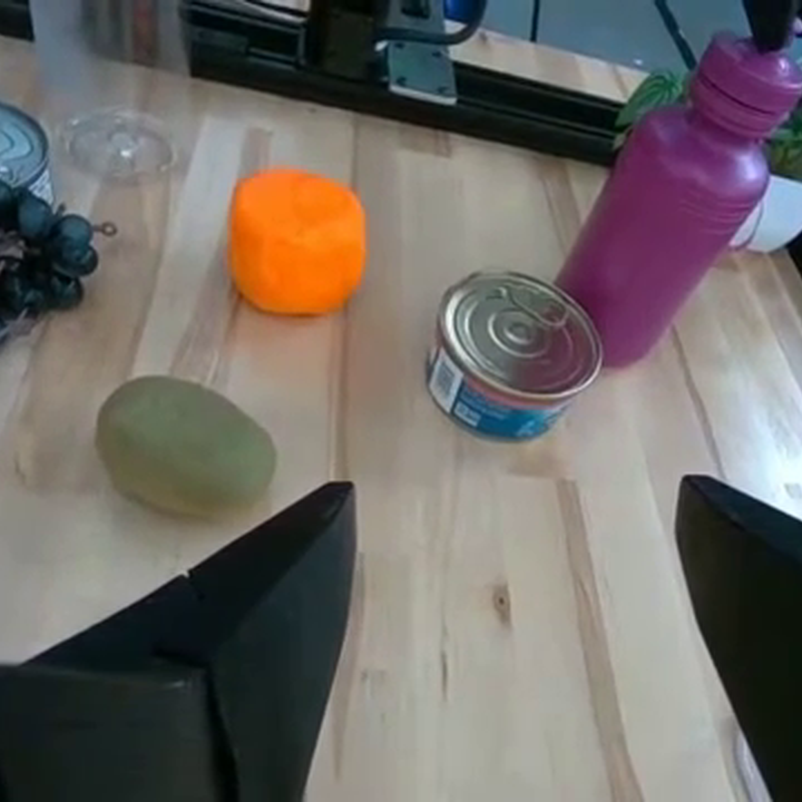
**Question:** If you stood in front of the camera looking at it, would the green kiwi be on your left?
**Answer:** No.

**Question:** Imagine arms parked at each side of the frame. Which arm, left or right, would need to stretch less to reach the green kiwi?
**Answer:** Left.

